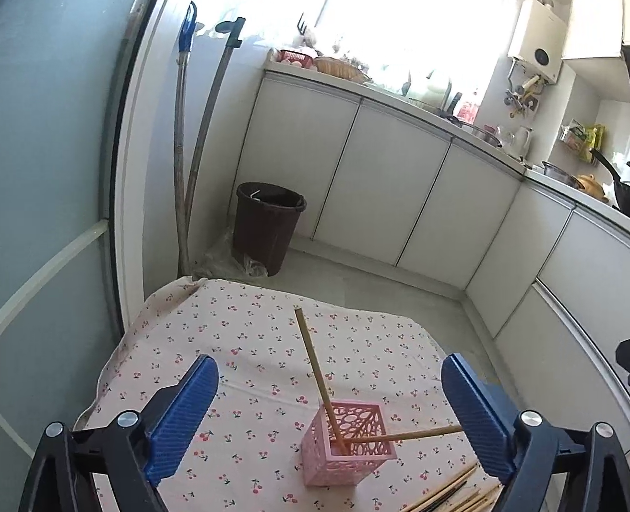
| distance camera to the spot at pixel (x=507, y=71) | 127 centimetres |
| range to the spot at pixel (x=521, y=114) | 137 centimetres |
| foreground pick, the spot at pixel (x=298, y=289) vs the spot at pixel (x=511, y=409) | The spot at pixel (x=511, y=409) |
